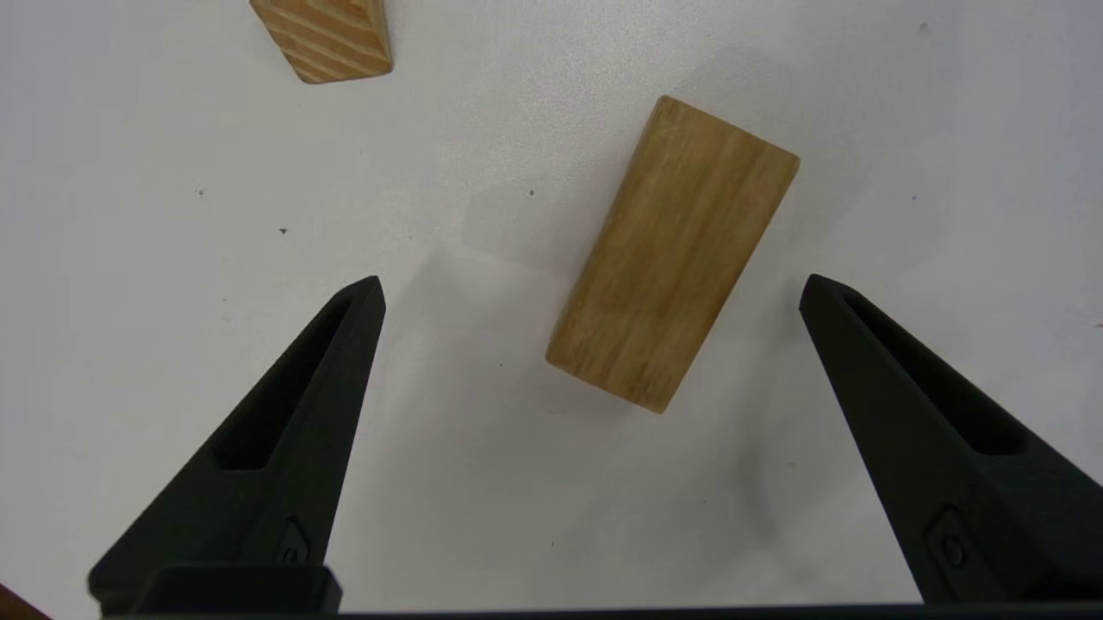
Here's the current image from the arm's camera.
If the picture were gradually cropped from its right side, which of the triangle block @ (326, 39) or the arched block @ (674, 254) would survive longer?
[A] the triangle block [B] the arched block
Answer:
[A]
After the wrist spins the camera half a turn around its viewing axis, where would the arched block @ (674, 254) be relative to the triangle block @ (326, 39): left or right?
[A] left [B] right
Answer:
[A]
